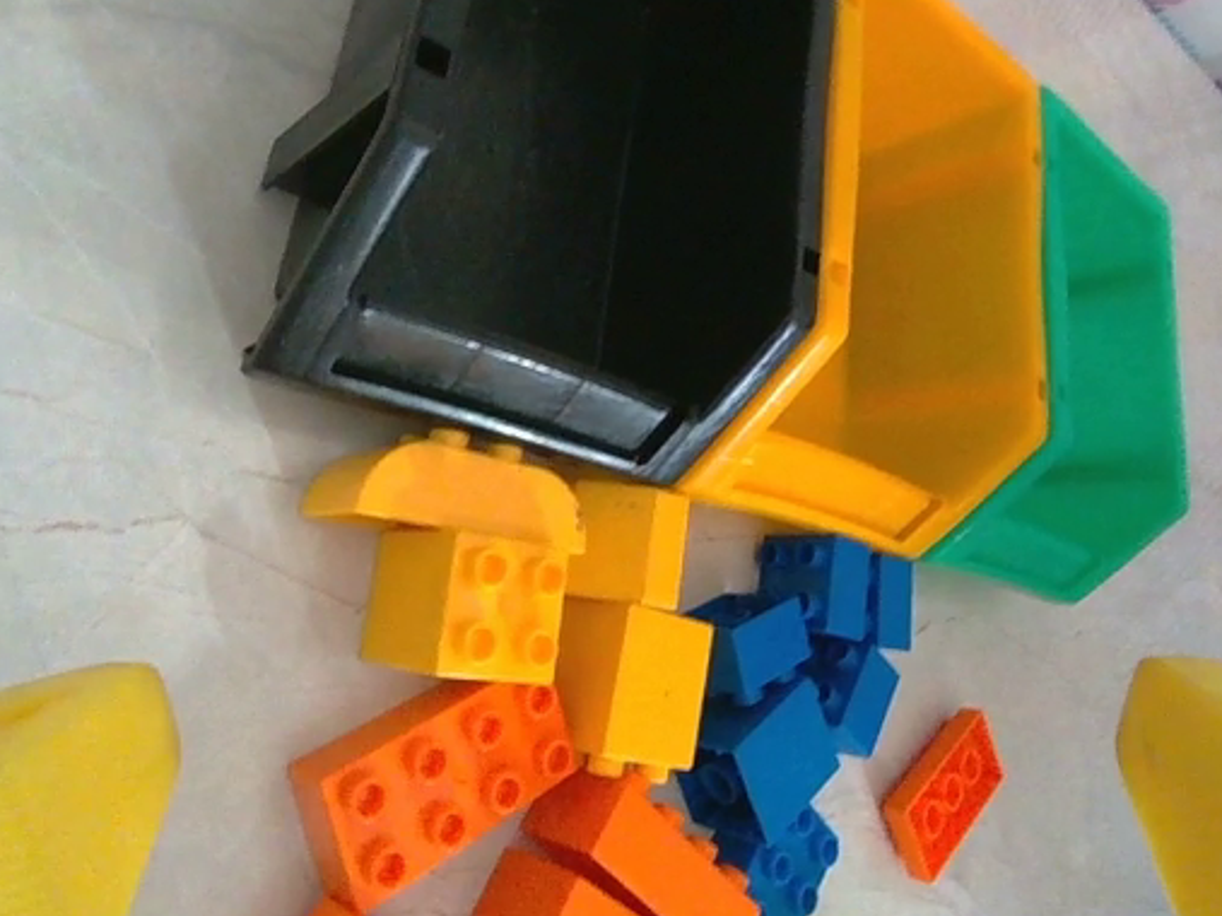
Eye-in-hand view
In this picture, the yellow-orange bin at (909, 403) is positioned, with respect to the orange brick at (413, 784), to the right.
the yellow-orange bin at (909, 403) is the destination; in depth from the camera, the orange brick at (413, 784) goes farther
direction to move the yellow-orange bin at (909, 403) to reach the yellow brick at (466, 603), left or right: left
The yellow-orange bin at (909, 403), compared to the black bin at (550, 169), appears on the right side in the image.
